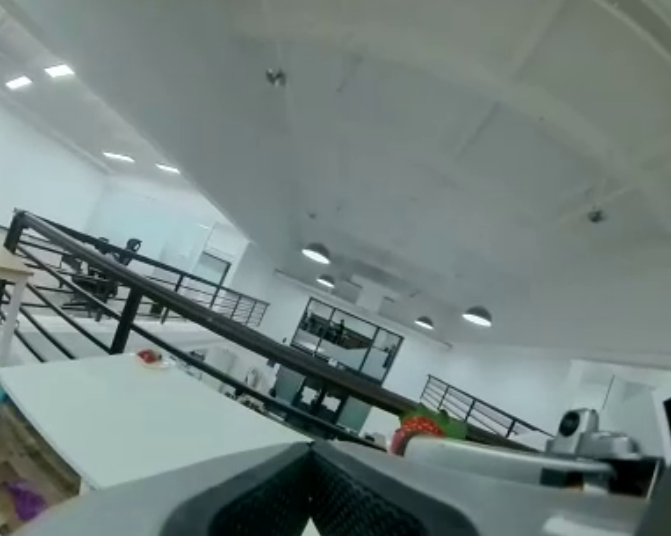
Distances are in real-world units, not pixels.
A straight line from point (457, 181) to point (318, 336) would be 19 feet long.
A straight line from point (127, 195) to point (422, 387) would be 32 feet long.
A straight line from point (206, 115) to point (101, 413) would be 11 feet long.
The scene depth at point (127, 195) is 18 feet.
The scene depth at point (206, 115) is 9 feet.
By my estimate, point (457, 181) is 11 feet from the camera.
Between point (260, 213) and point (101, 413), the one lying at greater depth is point (260, 213).
